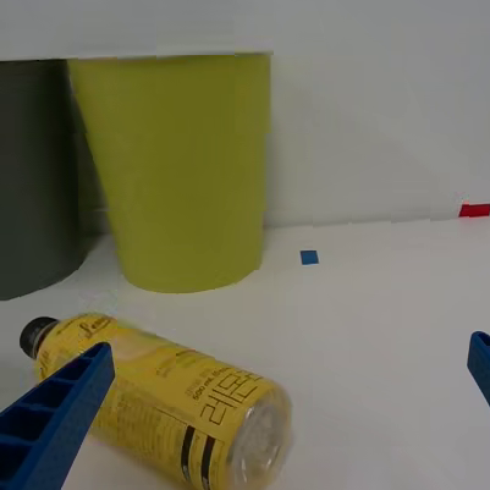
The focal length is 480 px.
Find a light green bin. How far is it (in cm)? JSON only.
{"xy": [180, 180], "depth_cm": 43.6}
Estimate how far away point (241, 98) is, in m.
0.43
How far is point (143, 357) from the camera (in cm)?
27.6
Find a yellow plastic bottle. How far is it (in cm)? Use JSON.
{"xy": [170, 401], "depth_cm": 24.7}
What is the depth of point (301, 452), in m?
0.29
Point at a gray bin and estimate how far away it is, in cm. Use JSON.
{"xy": [29, 175], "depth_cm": 45.2}
